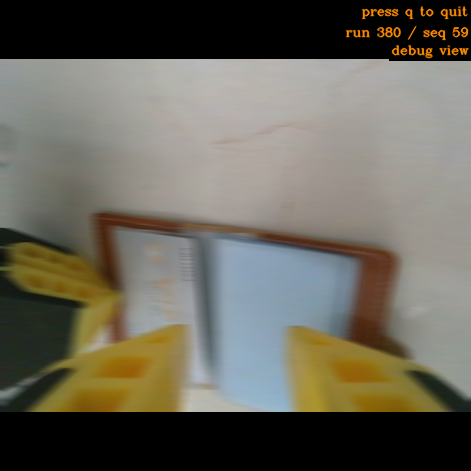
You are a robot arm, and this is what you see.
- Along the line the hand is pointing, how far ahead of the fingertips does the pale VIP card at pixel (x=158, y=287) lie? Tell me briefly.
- Approx. 60 mm.
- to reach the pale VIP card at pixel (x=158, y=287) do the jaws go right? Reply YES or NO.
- NO.
